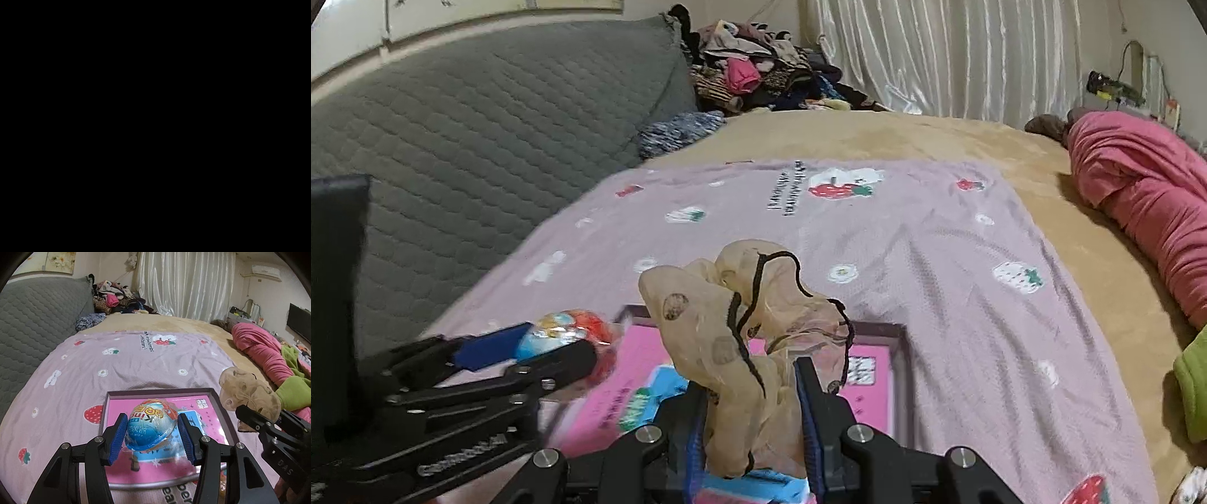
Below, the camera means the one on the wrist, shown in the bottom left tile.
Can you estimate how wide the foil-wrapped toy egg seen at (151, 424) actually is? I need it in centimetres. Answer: 4.6 centimetres.
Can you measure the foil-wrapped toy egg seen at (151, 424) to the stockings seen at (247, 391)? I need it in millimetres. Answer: 106 millimetres.
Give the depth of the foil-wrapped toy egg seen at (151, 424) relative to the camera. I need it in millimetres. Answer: 106 millimetres.
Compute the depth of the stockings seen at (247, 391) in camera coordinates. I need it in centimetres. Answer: 9.9 centimetres.
